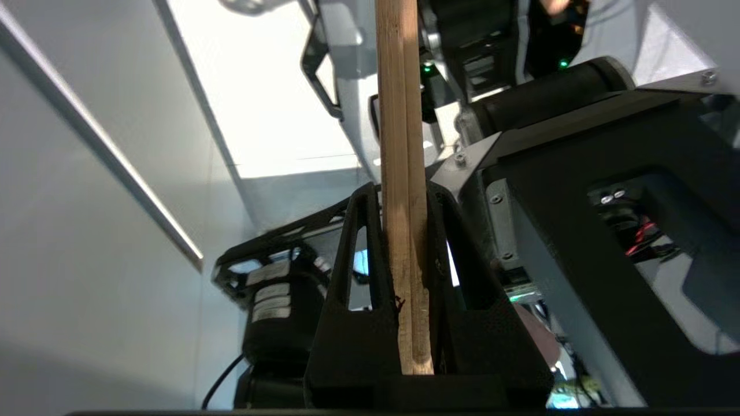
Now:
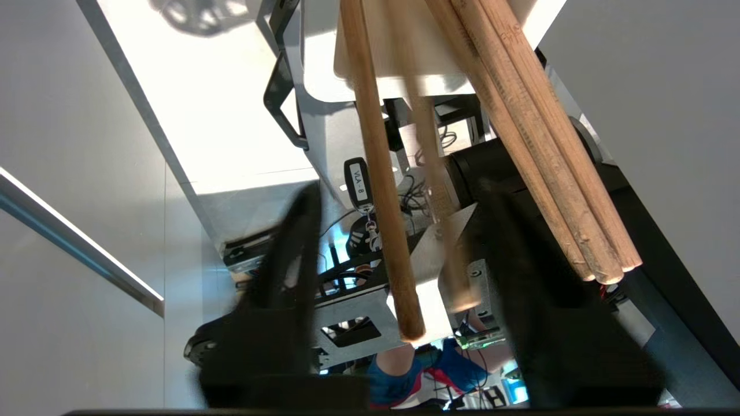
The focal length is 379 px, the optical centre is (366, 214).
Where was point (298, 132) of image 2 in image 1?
[333, 100]
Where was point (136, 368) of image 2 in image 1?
[173, 309]
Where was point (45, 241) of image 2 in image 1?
[98, 165]
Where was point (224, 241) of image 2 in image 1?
[265, 228]
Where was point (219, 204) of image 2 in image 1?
[261, 190]
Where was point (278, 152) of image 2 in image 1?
[316, 136]
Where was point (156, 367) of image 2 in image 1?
[192, 316]
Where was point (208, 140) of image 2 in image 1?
[253, 123]
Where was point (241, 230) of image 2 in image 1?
[282, 219]
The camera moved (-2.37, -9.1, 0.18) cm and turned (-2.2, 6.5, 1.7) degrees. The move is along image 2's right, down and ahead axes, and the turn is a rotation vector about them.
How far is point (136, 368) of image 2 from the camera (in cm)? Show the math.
Match in image 1: (173, 309)
Lens distortion: small
With the camera's turn undone = (173, 309) rotated by (2.2, -6.5, -1.7) degrees = (120, 306)
Shift in y = 306 − 368 = -62 px
Pixels from centre = 306 − 214 = 92 px
Depth = (focal length × move down − pixels from centre × move ahead) / shift = (379 × (-9.1) − 92 × 0.18) / (-62) = (-3448.9 − 16.56) / (-62) = -3465.46 / (-62) = 55.9 cm
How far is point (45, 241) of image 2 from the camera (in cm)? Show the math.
Match in image 1: (98, 165)
Lens distortion: small
With the camera's turn undone = (98, 165) rotated by (2.2, -6.5, -1.7) degrees = (24, 154)
Shift in y = 154 − 241 = -87 px
Pixels from centre = 154 − 214 = -60 px
Depth = (focal length × move down − pixels from centre × move ahead) / shift = (379 × (-9.1) − (-60) × 0.18) / (-87) = (-3448.9 − (-10.8)) / (-87) = -3438.1 / (-87) = 39.5 cm
